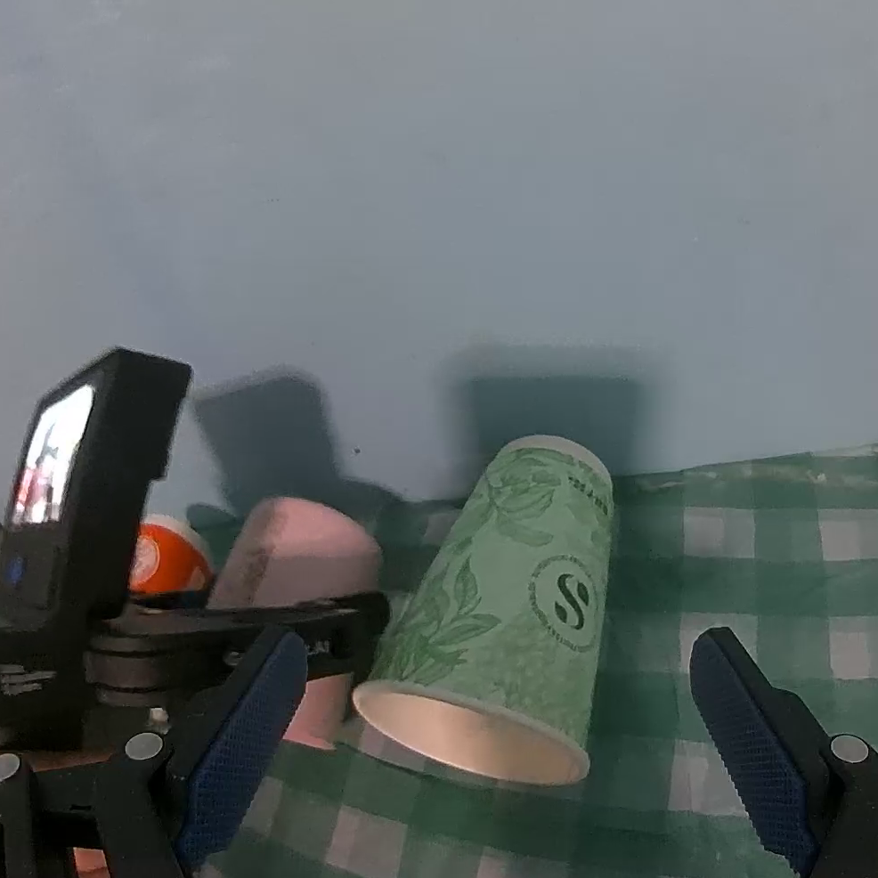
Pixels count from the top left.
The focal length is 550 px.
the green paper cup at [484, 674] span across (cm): 7.1
